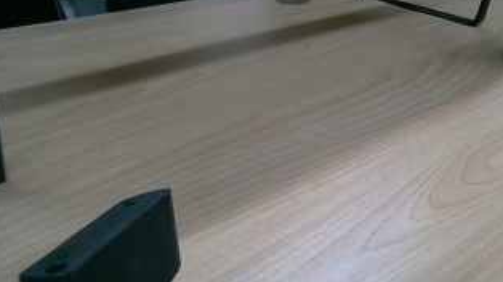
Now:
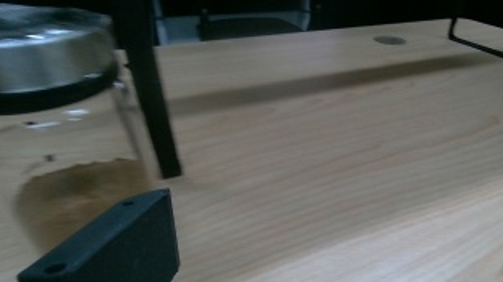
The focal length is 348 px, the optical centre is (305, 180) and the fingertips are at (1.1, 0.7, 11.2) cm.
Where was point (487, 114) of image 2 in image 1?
[381, 70]
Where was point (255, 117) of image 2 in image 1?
[118, 101]
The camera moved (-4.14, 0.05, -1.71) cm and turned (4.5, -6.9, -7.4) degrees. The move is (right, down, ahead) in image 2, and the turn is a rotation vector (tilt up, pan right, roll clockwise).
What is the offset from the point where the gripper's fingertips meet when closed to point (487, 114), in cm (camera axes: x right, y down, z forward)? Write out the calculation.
Match in image 1: (381, 70)
Lens distortion: small
With the camera's turn undone = (381, 70) rotated by (-4.5, 6.9, 7.4) degrees = (436, 109)
Parallax in x = 436 - 487 = -51 px
Pixels from centre = 436 - 305 = 131 px
Depth = (focal length * move right - pixels from centre * move ahead) / parallax = (348 * (-4.14) - 131 * (-1.71)) / (-51) = (-1440.72 - (-224.01)) / (-51) = -1216.71 / (-51) = 23.9 cm
Right of the camera = (x - centre x) * depth / focal length = (487 - 305) * 23.9 / 348 = 12.5 cm
Down from the camera = (y - centre y) * depth / focal length = (114 - 180) * 23.9 / 348 = -4.5 cm
From the fingertips = (right, down, depth) - fingertips = (12.5, -4.5, 23.9) - (1.1, 0.7, 11.2) = (11.4, -5.2, 12.7) cm
If I closed now, would that point be between the fingertips? no
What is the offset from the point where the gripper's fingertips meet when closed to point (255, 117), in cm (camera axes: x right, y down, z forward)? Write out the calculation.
Match in image 1: (118, 101)
Lens distortion: small
With the camera's turn undone = (118, 101) rotated by (-4.5, 6.9, 7.4) degrees = (180, 113)
Parallax in x = 180 - 255 = -75 px
Pixels from centre = 180 - 305 = -125 px
Depth = (focal length * move right - pixels from centre * move ahead) / parallax = (348 * (-4.14) - (-125) * (-1.71)) / (-75) = (-1440.72 - 213.75) / (-75) = -1654.47 / (-75) = 22.1 cm
Right of the camera = (x - centre x) * depth / focal length = (255 - 305) * 22.1 / 348 = -3.2 cm
Down from the camera = (y - centre y) * depth / focal length = (117 - 180) * 22.1 / 348 = -4.0 cm
From the fingertips = (right, down, depth) - fingertips = (-3.2, -4.0, 22.1) - (1.1, 0.7, 11.2) = (-4.3, -4.7, 10.9) cm
If I closed now, would that point be between the fingertips? no
